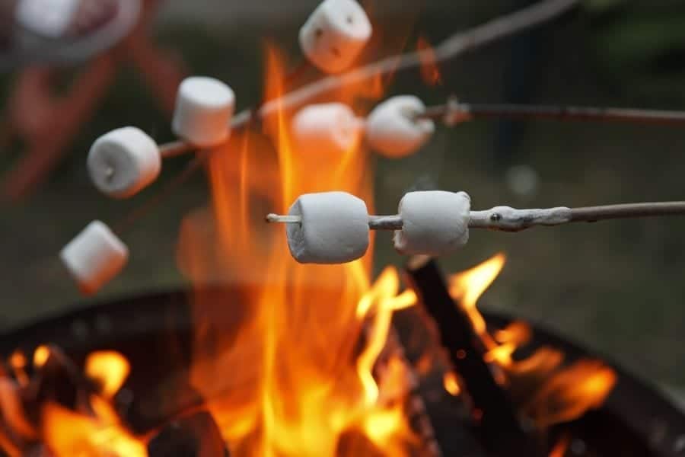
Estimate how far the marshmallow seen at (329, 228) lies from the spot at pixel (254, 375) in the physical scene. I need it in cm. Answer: approx 17.4 centimeters
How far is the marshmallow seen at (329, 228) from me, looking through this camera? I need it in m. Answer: I'd estimate 0.459 meters.
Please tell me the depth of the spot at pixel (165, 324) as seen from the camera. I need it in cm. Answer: 67.6 centimeters or so.
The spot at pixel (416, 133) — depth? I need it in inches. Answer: Roughly 23.9 inches from the viewpoint.
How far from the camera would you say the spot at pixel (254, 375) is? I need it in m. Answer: That's 0.614 meters.
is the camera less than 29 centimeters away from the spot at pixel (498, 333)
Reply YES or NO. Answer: NO
